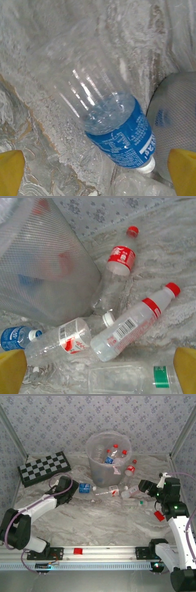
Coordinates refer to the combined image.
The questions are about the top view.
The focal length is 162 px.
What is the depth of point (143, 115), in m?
0.174
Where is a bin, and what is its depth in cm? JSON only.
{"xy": [189, 113], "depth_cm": 21.8}
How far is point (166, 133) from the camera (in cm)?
23.9
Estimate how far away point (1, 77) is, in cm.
14.1
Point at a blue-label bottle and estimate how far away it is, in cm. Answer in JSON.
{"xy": [121, 134], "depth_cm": 15.8}
